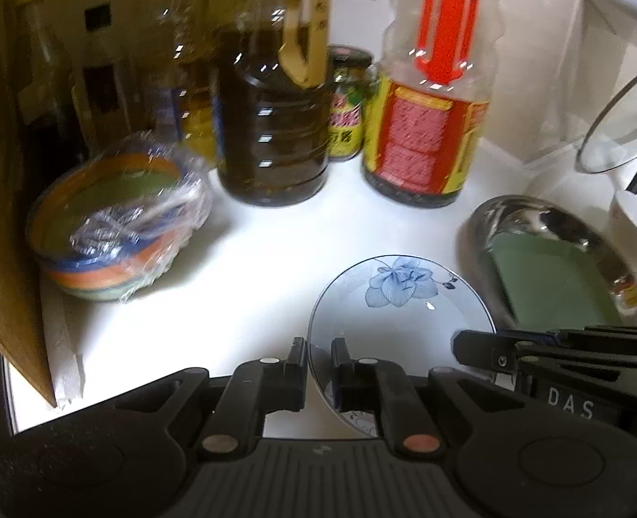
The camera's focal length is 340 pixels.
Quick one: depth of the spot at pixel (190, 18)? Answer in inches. 9.4 in
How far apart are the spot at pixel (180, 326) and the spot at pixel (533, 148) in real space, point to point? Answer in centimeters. 37.2 cm
